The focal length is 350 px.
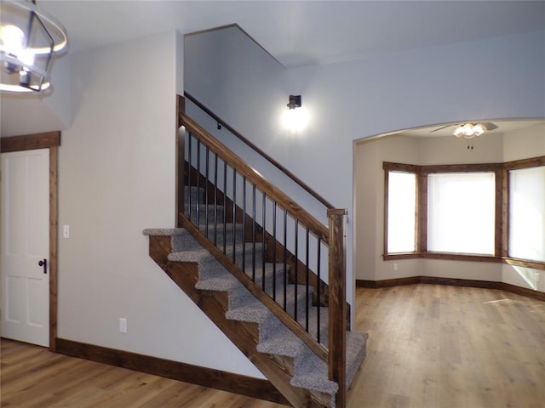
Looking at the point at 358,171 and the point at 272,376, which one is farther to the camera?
the point at 358,171

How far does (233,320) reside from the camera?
2.55 metres

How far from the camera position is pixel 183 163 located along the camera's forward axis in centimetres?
301

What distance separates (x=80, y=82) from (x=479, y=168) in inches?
252

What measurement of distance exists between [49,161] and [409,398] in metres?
3.87

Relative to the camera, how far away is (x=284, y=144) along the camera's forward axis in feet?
12.4

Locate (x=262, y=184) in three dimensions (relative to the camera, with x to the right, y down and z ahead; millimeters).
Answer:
(-72, -147, 2557)

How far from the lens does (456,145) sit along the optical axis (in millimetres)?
6551

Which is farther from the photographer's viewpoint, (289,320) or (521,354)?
(521,354)

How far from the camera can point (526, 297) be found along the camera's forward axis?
18.5 feet

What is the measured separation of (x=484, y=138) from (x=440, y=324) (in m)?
3.82

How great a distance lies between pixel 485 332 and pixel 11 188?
5.54 meters

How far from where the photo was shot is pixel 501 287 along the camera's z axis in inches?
242

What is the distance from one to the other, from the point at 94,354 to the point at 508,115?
4.22m

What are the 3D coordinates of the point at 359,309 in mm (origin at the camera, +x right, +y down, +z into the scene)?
(1225, 1488, 4891)

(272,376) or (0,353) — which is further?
(0,353)

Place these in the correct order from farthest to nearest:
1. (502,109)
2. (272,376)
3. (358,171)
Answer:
(358,171)
(502,109)
(272,376)

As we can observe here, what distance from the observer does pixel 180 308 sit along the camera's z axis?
285 centimetres

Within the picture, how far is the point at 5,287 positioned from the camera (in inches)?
149

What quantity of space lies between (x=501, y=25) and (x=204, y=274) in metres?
3.08

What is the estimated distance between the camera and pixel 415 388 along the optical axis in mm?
2746

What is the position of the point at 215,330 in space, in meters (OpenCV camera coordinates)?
(-0.44, 0.99, 2.72)

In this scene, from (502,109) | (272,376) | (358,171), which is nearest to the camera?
(272,376)
